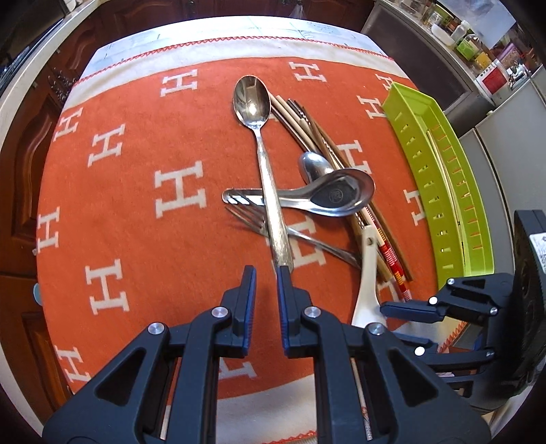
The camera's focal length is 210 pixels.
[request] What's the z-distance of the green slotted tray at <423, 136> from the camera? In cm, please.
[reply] 18.5 cm.
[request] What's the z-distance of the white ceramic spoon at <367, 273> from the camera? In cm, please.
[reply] 15.7 cm.
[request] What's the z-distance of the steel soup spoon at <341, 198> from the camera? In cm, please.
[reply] 16.4 cm.
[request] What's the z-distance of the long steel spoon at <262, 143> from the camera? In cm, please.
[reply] 18.8 cm.
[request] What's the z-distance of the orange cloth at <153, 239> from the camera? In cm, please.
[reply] 15.5 cm.
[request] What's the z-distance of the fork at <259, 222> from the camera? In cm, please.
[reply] 17.1 cm.
